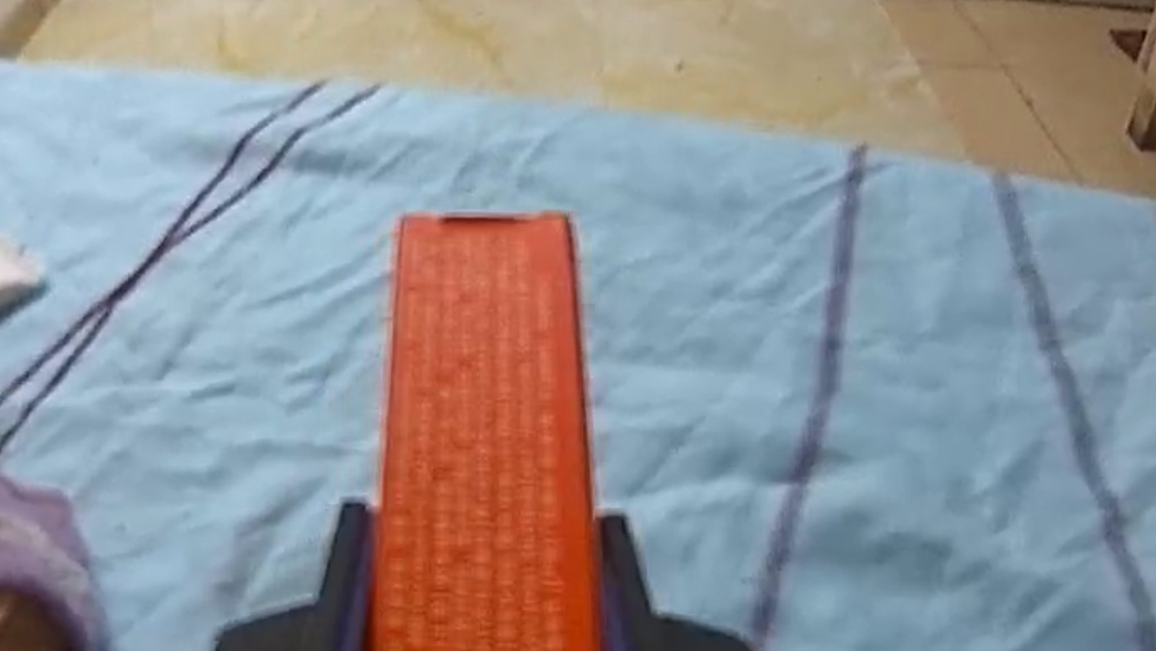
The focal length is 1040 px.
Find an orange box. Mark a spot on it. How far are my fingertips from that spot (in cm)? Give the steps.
Where the fingertips would meet: at (487, 587), depth ≈ 12.9 cm
Orange box: at (482, 626), depth ≈ 9.9 cm
Forward = object depth - fingertip depth = 9.9 - 12.9 = -3.0 cm
Right of the fingertips ≈ -0.1 cm
Down from the fingertips ≈ -0.5 cm
Distance = sqrt(forward^2 + right^2 + down^2) = sqrt((-3.0)^2 + (-0.1)^2 + (-0.5)^2) = 3.0 cm
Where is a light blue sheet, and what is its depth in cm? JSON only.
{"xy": [951, 383], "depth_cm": 20.7}
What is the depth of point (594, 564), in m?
0.104
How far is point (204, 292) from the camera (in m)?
0.244
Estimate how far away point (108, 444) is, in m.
0.210
